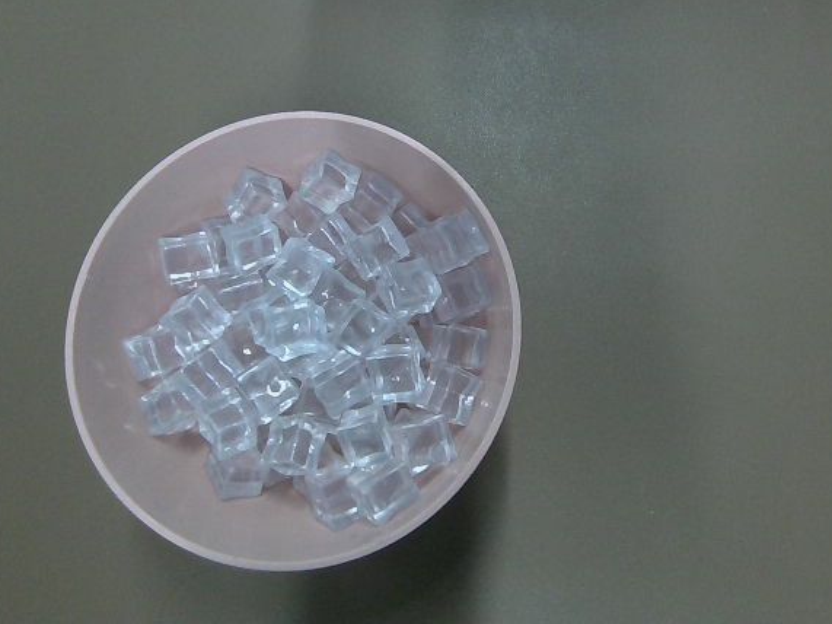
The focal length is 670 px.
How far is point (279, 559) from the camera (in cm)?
27.5
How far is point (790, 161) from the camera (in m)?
0.40
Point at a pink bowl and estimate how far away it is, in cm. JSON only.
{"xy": [270, 532], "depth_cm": 30.5}
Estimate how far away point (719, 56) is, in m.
0.42
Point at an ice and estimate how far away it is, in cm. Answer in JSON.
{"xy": [331, 178], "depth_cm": 34.3}
